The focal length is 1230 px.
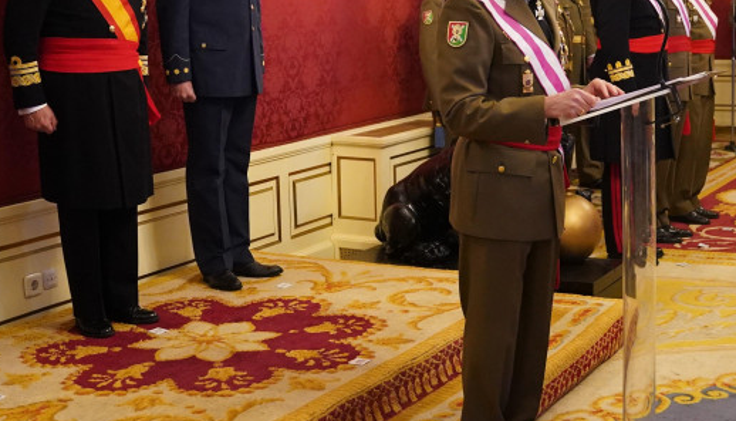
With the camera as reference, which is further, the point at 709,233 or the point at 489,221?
the point at 709,233

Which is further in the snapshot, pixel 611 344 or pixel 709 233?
pixel 709 233

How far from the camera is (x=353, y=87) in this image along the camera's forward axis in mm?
6363

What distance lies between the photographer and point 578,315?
4.54 meters

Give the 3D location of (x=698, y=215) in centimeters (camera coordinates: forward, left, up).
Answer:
(669, -181, -3)

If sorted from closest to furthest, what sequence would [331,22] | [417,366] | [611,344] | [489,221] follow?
1. [489,221]
2. [417,366]
3. [611,344]
4. [331,22]

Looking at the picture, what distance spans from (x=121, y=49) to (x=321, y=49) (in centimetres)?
207

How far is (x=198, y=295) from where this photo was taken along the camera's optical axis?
4.64 meters

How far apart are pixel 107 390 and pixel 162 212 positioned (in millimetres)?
1552

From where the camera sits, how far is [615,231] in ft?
17.6

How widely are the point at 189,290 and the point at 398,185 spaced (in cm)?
126

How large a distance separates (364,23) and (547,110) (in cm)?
376

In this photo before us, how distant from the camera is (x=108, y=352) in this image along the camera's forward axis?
3.93 meters

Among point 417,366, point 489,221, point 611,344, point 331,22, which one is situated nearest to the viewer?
point 489,221

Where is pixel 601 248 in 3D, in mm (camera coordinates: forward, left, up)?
(6133, -1167, -188)

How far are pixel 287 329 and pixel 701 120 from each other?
324cm

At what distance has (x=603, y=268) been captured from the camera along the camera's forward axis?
16.8ft

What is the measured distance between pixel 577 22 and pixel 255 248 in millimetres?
3087

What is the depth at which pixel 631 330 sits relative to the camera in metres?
2.96

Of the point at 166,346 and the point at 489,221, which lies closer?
the point at 489,221

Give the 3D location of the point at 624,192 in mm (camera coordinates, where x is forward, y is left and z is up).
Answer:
(2921, -612, 42)

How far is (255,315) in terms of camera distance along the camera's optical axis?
4.33 meters

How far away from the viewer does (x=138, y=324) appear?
13.9 feet
